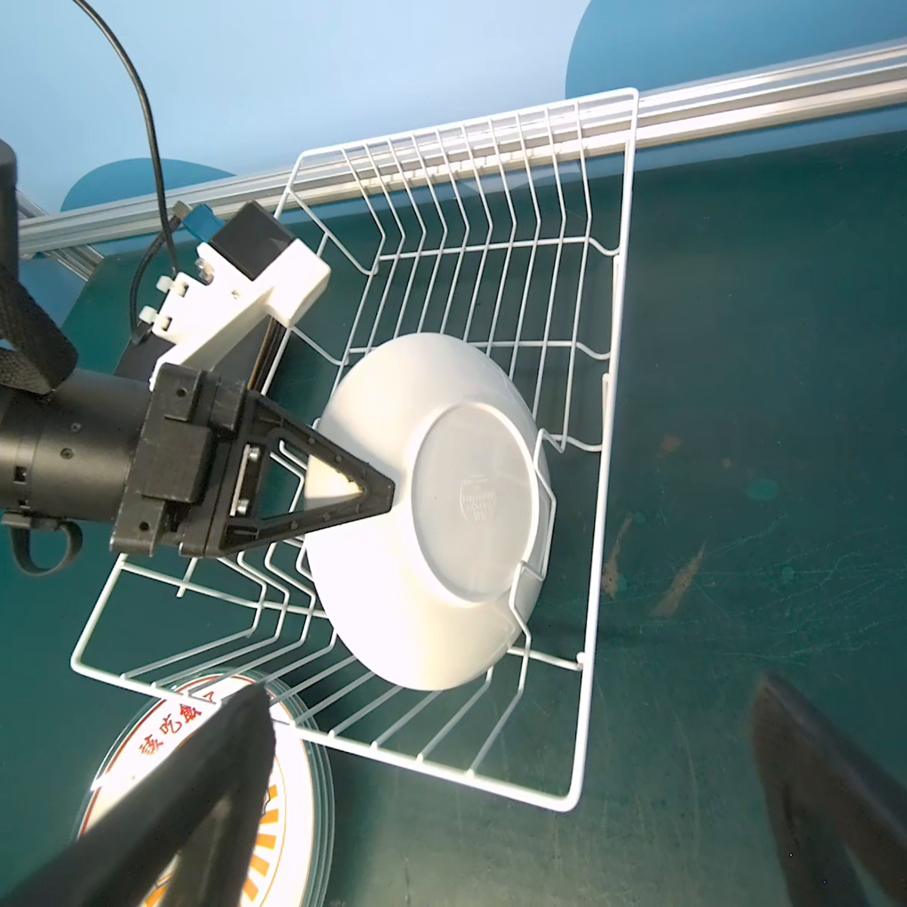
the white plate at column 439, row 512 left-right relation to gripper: Left.
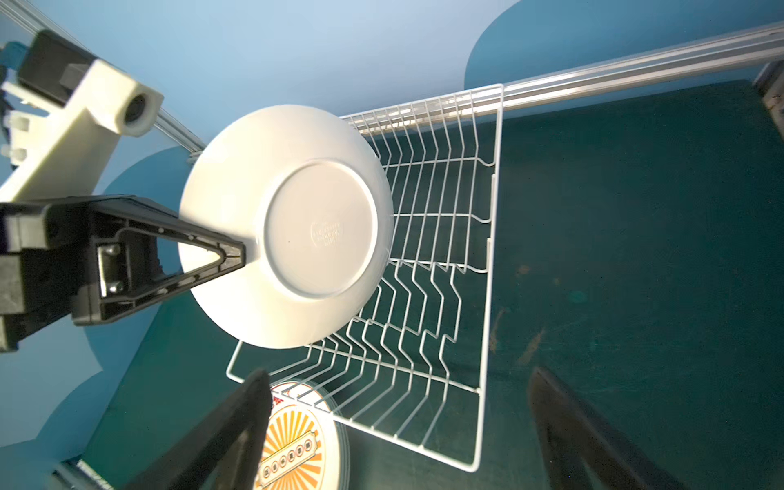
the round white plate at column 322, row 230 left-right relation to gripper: Left.
